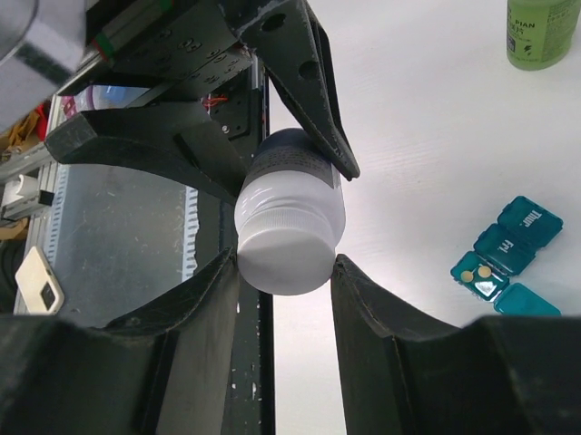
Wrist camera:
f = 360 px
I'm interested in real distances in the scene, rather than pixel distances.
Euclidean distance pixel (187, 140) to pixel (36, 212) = 0.746 m
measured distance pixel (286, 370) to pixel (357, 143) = 0.260 m
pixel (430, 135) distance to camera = 0.358 m
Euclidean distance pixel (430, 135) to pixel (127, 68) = 0.313 m
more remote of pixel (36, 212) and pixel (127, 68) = pixel (36, 212)
